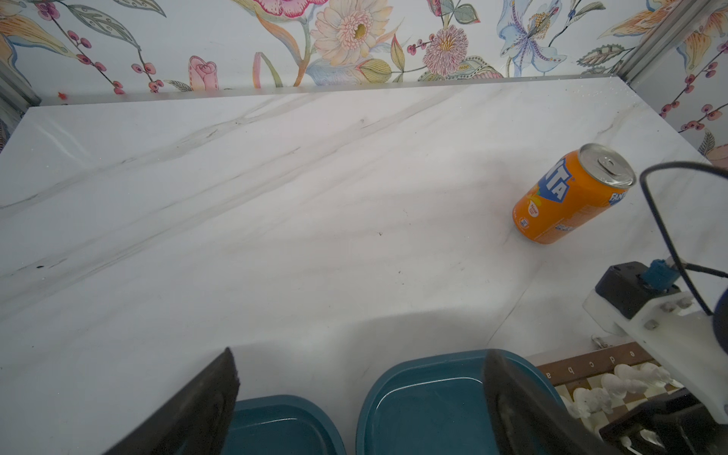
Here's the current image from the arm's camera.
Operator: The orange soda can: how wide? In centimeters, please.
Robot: 6.7
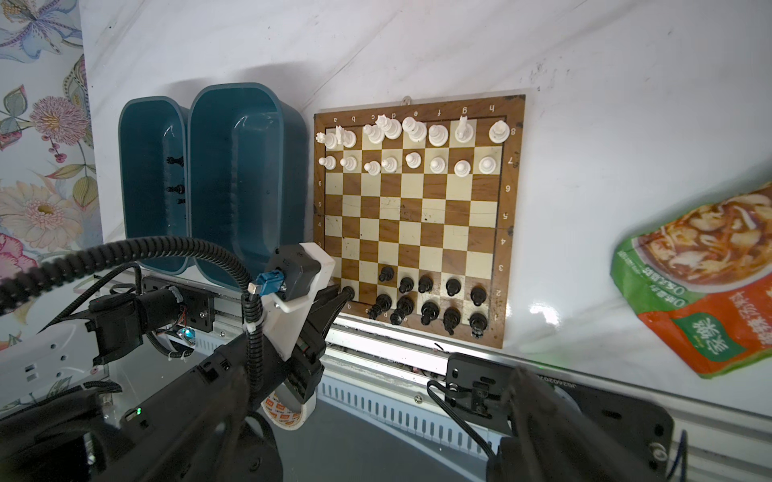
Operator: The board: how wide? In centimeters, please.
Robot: 23.7
